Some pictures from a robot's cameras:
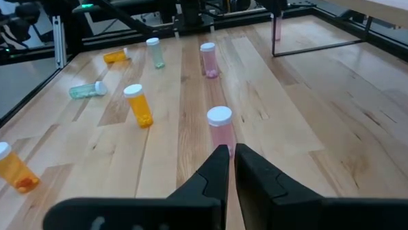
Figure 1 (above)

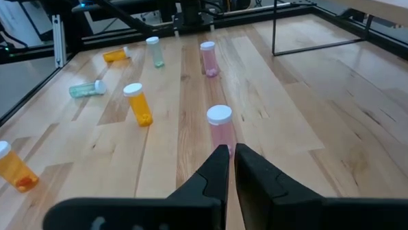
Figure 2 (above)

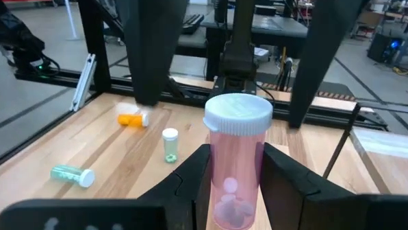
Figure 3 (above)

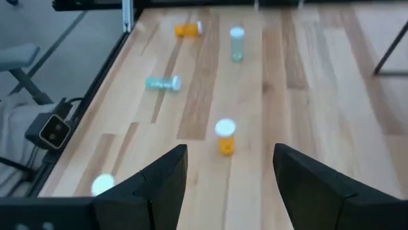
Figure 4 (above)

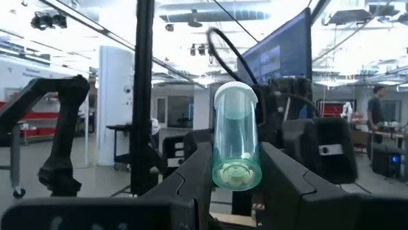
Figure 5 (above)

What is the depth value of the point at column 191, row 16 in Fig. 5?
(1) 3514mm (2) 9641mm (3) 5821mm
1
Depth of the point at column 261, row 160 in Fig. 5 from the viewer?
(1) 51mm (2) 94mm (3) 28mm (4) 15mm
2
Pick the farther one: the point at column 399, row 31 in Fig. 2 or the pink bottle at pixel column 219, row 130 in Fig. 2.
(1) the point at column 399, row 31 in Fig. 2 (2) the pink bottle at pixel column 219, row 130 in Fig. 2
1
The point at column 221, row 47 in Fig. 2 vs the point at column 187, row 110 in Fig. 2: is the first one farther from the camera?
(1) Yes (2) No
1
